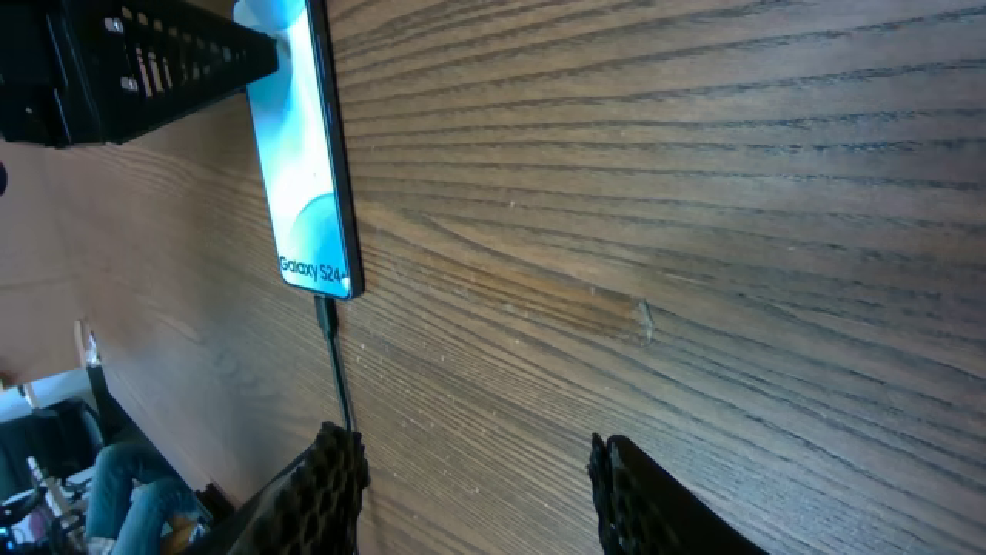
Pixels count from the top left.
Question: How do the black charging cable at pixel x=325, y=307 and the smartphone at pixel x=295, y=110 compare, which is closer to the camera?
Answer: Looks like the smartphone.

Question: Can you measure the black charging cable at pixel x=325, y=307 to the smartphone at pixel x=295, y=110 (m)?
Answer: It comes to 0.109 meters.

